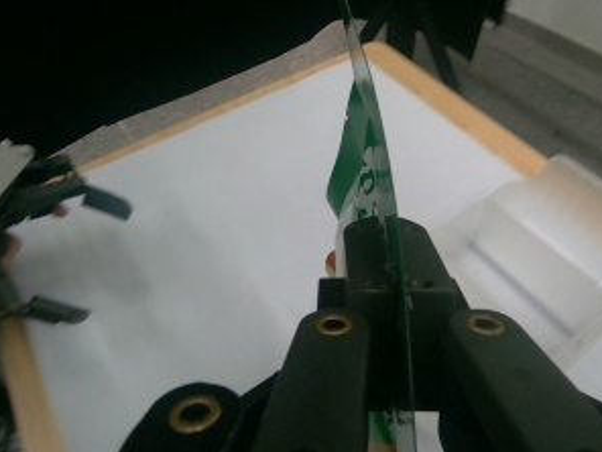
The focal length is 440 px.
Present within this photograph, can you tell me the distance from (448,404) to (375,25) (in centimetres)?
166.2

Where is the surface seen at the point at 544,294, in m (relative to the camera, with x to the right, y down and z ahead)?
(0.224, 0.063, 0.386)

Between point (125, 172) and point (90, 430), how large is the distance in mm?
280

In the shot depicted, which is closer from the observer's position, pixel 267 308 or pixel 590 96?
pixel 267 308

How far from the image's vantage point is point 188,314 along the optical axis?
414 mm

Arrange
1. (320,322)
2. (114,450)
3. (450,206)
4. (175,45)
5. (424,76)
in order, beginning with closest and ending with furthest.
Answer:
(320,322)
(114,450)
(450,206)
(424,76)
(175,45)

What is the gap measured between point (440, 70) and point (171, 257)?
4.459 feet

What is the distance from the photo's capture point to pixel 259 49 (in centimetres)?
139.8

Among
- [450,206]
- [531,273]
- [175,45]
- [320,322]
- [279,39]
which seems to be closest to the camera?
[320,322]

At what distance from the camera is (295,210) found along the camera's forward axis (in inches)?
18.64

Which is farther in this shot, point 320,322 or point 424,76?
point 424,76

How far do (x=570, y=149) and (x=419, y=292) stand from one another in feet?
5.194

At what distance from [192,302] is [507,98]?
1510 mm

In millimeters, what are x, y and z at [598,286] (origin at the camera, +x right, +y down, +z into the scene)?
(277, 56, 384)

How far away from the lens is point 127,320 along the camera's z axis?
418mm

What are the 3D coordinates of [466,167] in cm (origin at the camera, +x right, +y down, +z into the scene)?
(19.1, -6.7, 49.3)

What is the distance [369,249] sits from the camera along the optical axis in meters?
0.095

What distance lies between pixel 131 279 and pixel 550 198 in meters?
0.407

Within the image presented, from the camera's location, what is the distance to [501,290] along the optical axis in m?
0.394

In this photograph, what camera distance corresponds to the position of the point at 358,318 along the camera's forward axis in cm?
7.3

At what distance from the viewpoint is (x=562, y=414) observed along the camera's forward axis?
0.050 metres

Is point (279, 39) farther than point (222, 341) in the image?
Yes

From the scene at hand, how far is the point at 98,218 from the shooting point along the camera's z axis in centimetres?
49.2
